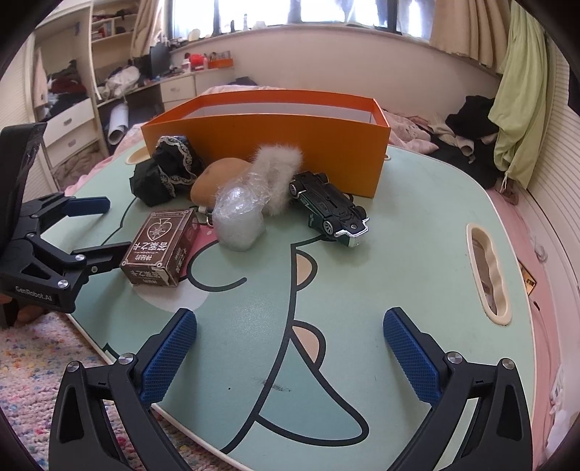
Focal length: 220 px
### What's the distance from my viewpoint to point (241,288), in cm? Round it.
Around 13 centimeters

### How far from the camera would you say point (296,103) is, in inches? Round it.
Around 9 inches

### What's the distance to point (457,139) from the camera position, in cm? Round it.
Around 82 centimeters

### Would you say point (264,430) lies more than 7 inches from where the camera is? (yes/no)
No

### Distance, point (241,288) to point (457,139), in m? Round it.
Around 1.28 meters

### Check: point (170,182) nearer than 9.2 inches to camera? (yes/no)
Yes

